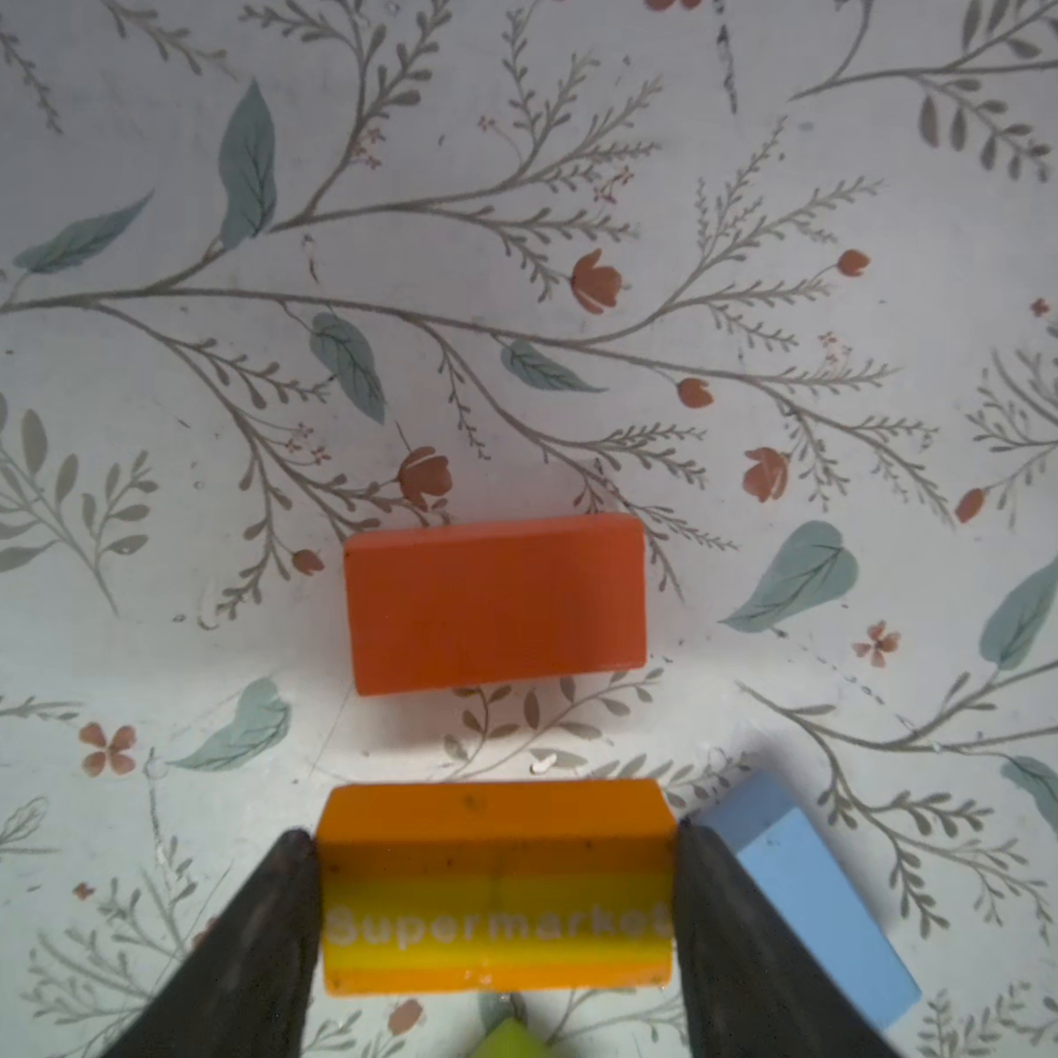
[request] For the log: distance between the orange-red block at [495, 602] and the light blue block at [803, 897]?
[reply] 9.7 centimeters
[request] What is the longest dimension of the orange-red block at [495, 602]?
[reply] 5.9 centimeters
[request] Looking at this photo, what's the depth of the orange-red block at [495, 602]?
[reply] 11.8 centimeters
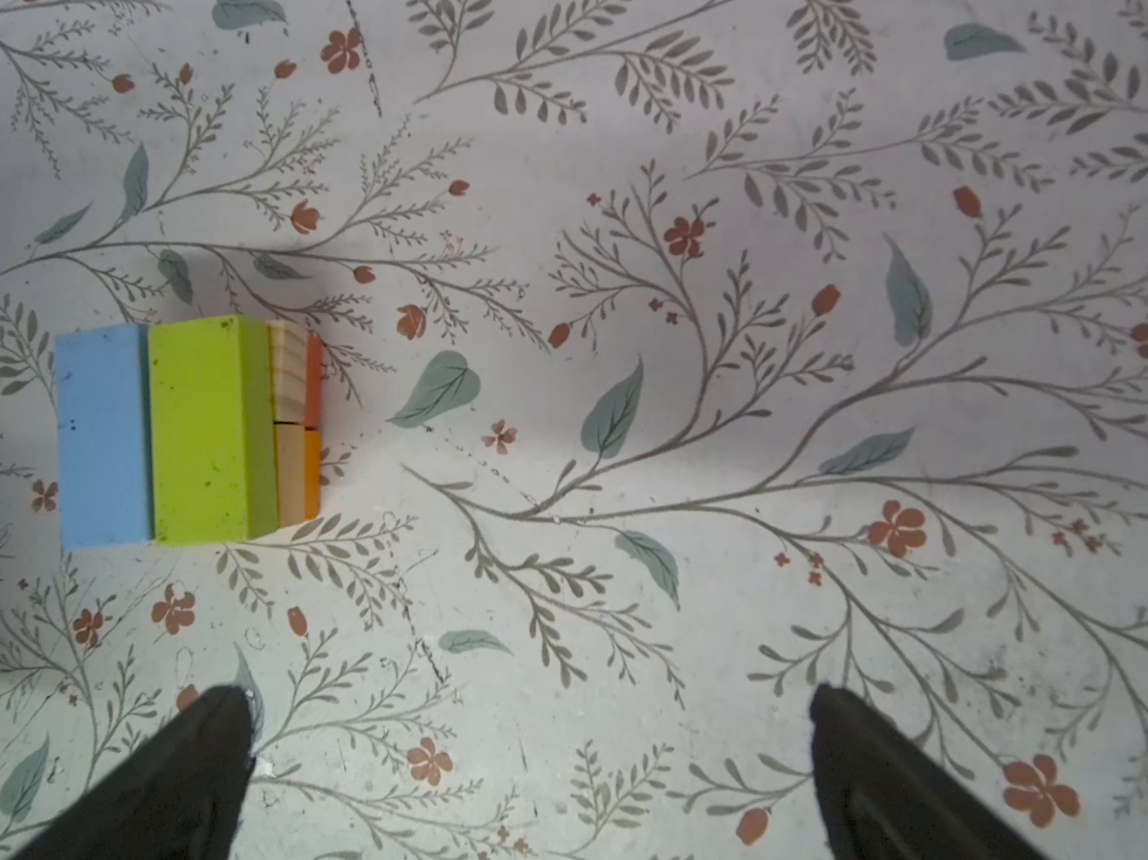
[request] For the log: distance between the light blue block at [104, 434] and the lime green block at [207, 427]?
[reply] 3.4 centimeters
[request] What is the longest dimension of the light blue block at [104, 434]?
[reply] 6.0 centimeters
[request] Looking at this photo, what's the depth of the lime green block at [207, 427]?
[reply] 16.6 centimeters
